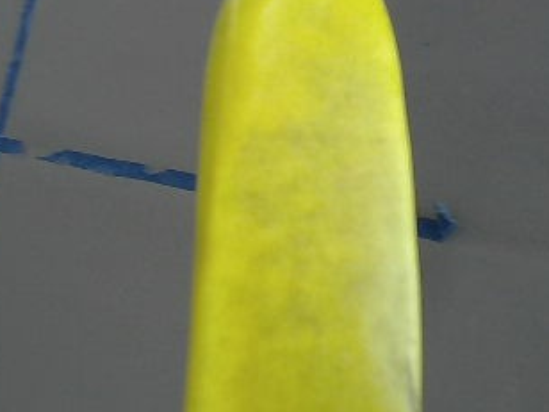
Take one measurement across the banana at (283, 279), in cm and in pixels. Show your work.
True span ≈ 3.3 cm
Edges: (195, 275), (418, 286)
Span in the image = √((418 - 195)² + (286 - 275)²) = 223 px
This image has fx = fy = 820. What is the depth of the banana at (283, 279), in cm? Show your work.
Depth = focal length · true span / span in the image = 820 · 3.3 / 223 = 12.1 cm
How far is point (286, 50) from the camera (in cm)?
12.7
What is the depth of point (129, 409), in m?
0.468
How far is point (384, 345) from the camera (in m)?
0.118
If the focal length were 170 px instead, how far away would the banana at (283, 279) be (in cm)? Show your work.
Depth = focal length · true span / span in the image = 170 · 3.3 / 223 = 2.5 cm
